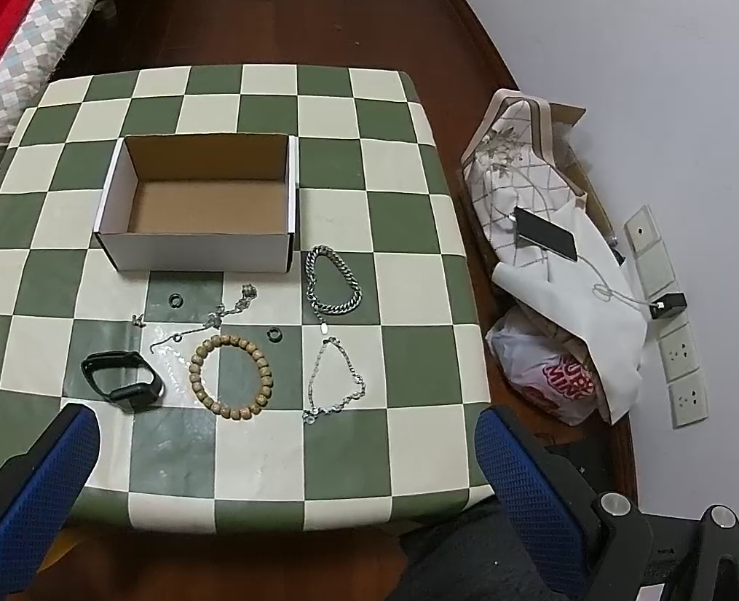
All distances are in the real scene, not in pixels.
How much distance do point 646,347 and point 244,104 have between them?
88.7 centimetres

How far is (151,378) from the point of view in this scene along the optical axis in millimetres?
368

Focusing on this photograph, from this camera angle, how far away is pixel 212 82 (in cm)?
53.4

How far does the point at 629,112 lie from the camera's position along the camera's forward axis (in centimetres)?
81.7

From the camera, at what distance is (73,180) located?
43.2cm

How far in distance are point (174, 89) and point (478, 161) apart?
616 millimetres

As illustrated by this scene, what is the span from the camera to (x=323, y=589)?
2.257 feet

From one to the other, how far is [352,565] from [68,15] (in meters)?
1.177

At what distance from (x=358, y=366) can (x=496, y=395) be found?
578 mm

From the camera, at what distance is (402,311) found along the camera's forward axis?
449mm

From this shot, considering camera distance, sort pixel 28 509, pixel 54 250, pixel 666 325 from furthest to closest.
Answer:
pixel 666 325
pixel 54 250
pixel 28 509

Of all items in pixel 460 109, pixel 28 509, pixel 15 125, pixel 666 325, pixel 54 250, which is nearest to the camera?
pixel 28 509

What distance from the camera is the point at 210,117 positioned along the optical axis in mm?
506

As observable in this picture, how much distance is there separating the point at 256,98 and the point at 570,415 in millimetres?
826

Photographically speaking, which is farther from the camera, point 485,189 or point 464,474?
point 485,189

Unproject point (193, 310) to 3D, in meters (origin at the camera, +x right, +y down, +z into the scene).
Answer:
(-0.166, 0.011, 0.404)

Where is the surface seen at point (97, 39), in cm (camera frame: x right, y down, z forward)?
(-90.0, -90.7, 114.3)

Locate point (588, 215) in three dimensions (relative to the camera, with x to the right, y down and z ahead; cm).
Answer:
(52.1, -18.6, 95.3)

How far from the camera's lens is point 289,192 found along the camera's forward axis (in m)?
0.393

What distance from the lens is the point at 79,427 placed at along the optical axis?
86mm

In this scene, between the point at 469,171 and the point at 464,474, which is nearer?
the point at 464,474

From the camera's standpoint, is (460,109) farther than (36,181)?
Yes

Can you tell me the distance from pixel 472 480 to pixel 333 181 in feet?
1.145
